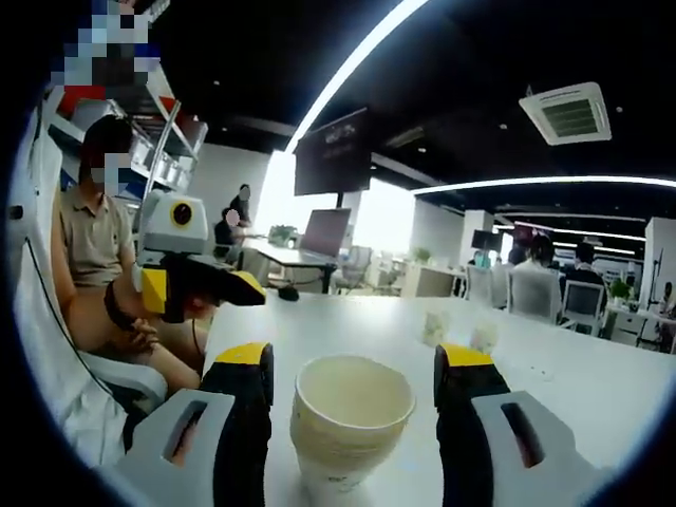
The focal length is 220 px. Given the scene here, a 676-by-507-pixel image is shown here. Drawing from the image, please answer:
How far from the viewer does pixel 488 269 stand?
216.0 centimetres

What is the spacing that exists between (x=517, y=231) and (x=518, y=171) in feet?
5.764

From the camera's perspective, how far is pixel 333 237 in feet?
3.427

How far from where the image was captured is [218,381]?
6.5 cm

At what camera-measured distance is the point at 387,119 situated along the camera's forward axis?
331.9cm

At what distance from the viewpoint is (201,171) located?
13.251 ft

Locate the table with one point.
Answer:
[592, 391]

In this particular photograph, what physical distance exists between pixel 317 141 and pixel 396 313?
37.04 inches

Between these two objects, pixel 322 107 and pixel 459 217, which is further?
pixel 459 217

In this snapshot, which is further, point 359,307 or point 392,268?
point 392,268

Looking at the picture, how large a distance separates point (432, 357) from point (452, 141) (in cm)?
404.6

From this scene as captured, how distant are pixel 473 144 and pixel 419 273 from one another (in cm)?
269.7

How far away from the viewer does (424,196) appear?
6.190m

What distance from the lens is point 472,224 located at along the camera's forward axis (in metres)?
6.109

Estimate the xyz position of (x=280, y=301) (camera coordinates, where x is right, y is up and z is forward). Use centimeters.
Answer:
(-22.0, -17.3, 67.0)

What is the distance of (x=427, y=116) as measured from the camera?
2946mm

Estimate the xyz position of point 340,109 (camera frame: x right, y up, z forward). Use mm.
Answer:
(-154, 2298, 3237)

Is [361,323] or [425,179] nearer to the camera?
[361,323]
